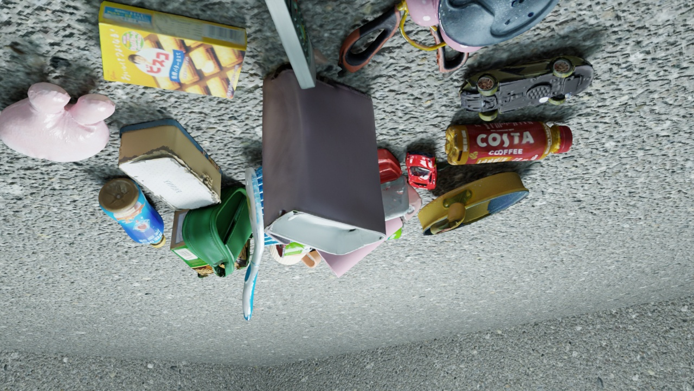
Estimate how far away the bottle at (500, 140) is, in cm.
72.3
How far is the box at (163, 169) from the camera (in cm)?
71.7
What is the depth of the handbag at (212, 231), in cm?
83.1
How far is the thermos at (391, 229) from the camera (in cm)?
86.0
